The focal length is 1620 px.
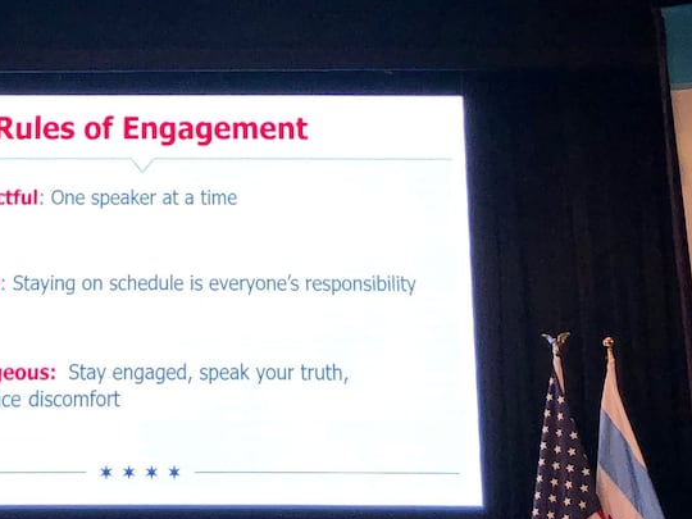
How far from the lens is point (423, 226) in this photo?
617 cm

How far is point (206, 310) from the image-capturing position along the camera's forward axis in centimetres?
597

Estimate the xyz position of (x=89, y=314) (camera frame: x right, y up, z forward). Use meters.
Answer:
(-0.95, -0.20, 5.90)

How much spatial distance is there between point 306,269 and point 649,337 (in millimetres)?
1518

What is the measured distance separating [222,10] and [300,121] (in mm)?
578

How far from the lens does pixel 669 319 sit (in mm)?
6678

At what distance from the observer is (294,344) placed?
5966 millimetres

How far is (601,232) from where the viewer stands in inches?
266

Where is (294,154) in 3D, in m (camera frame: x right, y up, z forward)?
(-0.20, 0.40, 6.21)

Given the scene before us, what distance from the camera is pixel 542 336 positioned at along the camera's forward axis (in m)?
6.59

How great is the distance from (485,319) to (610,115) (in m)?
1.03

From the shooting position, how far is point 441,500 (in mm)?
5904

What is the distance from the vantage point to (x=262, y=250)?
6059mm

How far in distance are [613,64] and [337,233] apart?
4.71 feet

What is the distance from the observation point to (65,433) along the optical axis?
579 cm

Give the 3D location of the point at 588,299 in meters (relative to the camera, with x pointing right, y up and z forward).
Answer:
(0.97, -0.16, 6.65)

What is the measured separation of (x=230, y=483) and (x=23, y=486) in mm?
745

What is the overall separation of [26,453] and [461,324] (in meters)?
1.68
